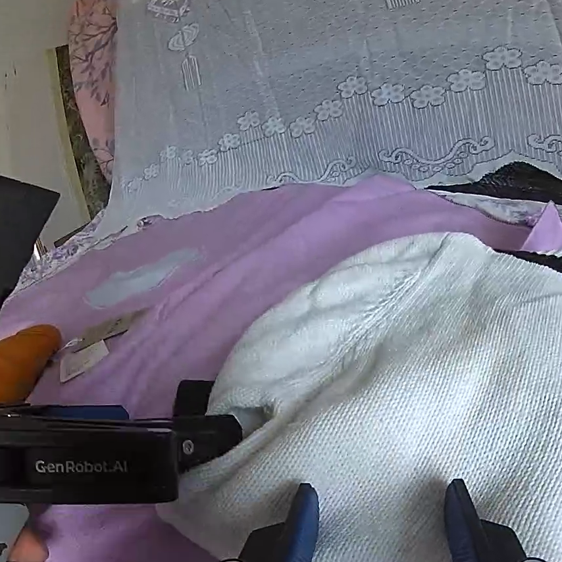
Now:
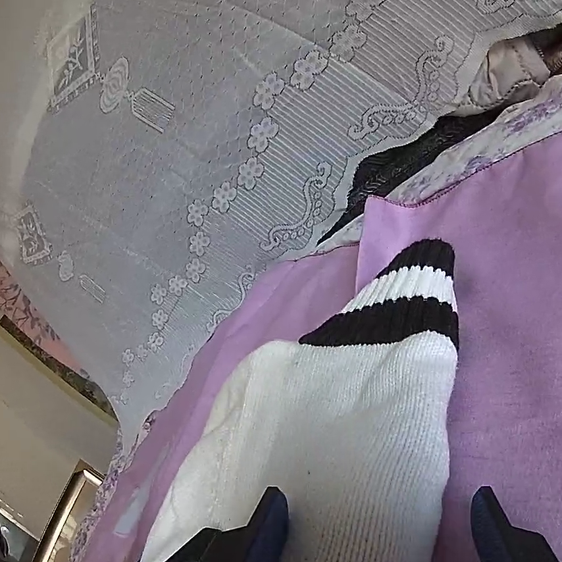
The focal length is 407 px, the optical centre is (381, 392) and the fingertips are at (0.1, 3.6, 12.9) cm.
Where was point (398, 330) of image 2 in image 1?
out of view
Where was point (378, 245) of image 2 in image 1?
[544, 236]
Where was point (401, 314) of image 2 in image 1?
out of view
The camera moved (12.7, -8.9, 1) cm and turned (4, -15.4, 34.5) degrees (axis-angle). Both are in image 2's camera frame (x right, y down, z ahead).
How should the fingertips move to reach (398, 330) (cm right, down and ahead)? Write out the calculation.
Same point in image 1: out of view, so can't triangulate
Estimated depth ≈ 17.9 cm
Right of the camera = (x - centre x) · depth / focal length = (398 - 381) · 17.9 / 407 = 0.7 cm
Down from the camera = (y - centre y) · depth / focal length = (330 - 392) · 17.9 / 407 = -2.7 cm
From the fingertips = (right, down, depth) - fingertips = (0.7, -2.7, 17.9) - (0.1, 3.6, 12.9) = (0.6, -6.3, 5.0) cm
Between the fingers? no
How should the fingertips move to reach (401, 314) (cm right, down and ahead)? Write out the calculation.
Same point in image 1: out of view, so can't triangulate
Estimated depth ≈ 18.5 cm
Right of the camera = (x - centre x) · depth / focal length = (401 - 381) · 18.5 / 407 = 0.9 cm
Down from the camera = (y - centre y) · depth / focal length = (314 - 392) · 18.5 / 407 = -3.5 cm
From the fingertips = (right, down, depth) - fingertips = (0.9, -3.5, 18.5) - (0.1, 3.6, 12.9) = (0.8, -7.1, 5.6) cm
Between the fingers? no
